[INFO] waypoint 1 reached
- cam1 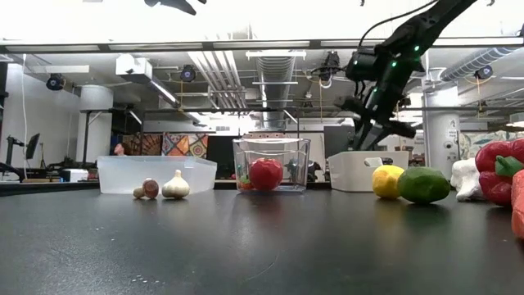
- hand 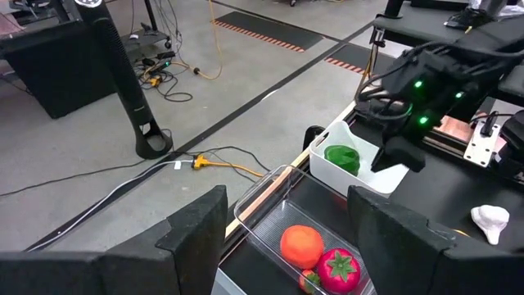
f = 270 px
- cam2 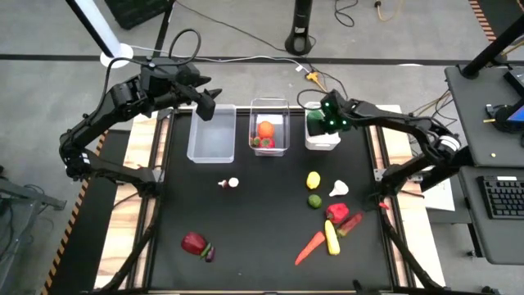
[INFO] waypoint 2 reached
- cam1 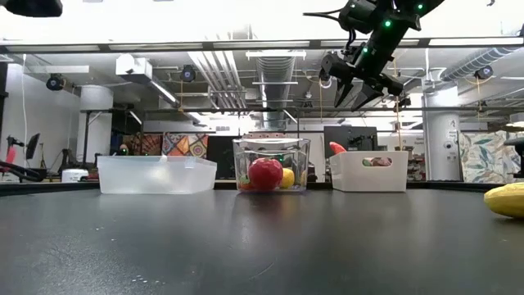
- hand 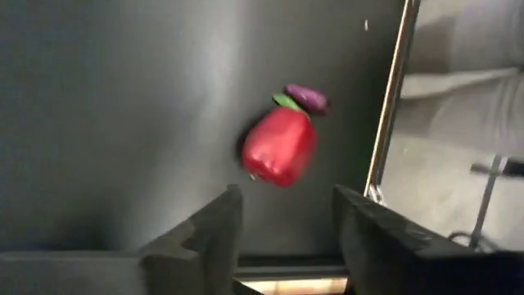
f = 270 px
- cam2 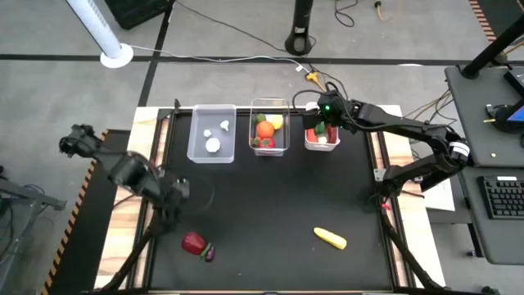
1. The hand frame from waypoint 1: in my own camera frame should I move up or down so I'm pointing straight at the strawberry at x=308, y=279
down
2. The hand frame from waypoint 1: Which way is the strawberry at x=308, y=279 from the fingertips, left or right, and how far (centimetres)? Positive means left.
-6.1
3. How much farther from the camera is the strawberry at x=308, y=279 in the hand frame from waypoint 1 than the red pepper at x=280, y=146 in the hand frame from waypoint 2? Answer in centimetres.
17.4
